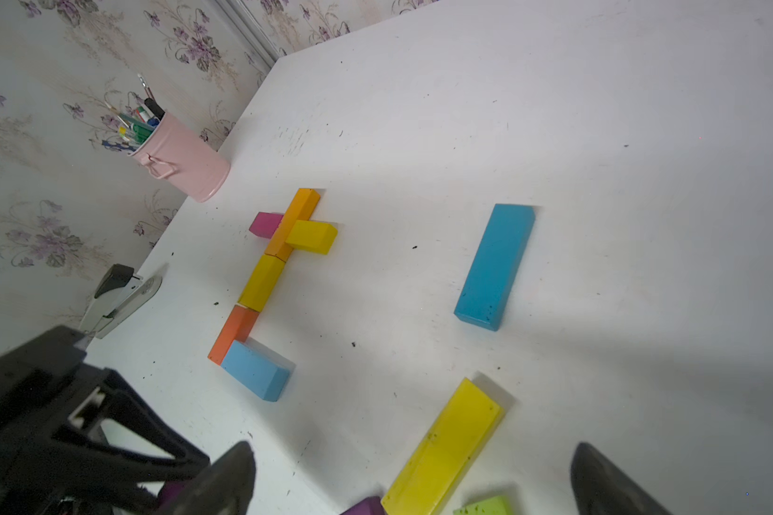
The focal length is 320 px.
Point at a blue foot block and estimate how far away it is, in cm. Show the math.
Pixel: (495, 265)
Endpoints: (474, 324), (514, 205)
Size in the image = sqrt((514 - 474)^2 + (324 - 205)^2) = 126 px
True size: about 9.1 cm
Distance = focal length * true size / size in the image = 320 * 9.1 / 126 = 23.1 cm
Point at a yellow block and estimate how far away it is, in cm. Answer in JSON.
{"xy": [467, 421], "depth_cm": 19.2}
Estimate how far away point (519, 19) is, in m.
0.36
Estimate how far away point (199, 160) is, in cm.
53.4
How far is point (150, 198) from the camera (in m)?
0.63
